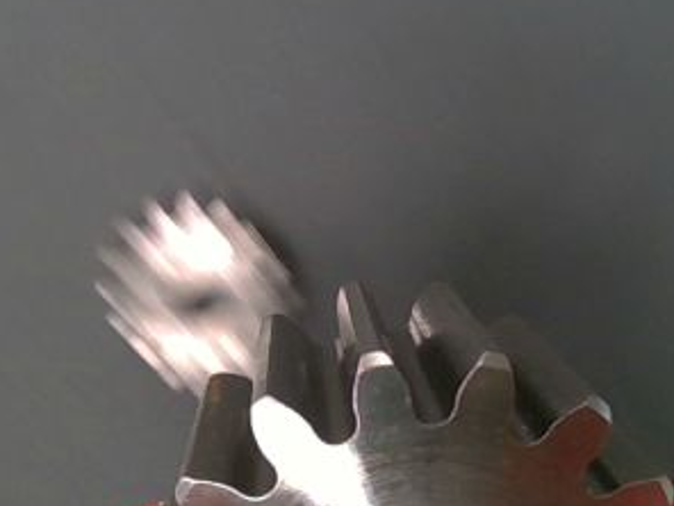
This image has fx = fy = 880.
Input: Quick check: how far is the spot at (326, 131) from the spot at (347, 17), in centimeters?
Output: about 2.9 cm
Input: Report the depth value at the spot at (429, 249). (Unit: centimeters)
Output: about 23.6 cm
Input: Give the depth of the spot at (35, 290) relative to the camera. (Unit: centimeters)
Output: about 23.3 cm
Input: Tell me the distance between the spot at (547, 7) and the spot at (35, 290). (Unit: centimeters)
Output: about 15.3 cm
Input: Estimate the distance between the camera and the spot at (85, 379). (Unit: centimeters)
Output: about 23.9 cm
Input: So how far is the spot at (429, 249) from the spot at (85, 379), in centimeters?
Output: about 10.1 cm
